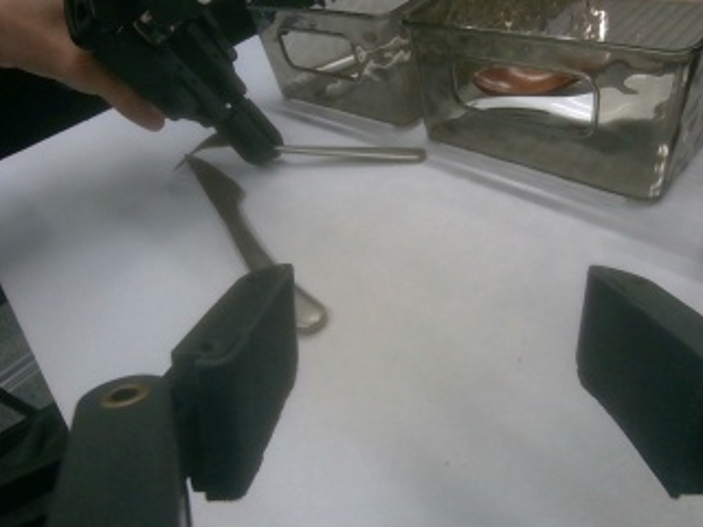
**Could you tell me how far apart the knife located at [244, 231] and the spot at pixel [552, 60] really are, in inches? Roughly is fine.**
roughly 8 inches

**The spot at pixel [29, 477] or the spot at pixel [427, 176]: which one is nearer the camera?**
the spot at pixel [29, 477]

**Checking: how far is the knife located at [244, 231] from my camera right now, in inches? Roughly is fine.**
roughly 12 inches

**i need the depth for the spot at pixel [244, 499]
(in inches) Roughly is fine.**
roughly 7 inches

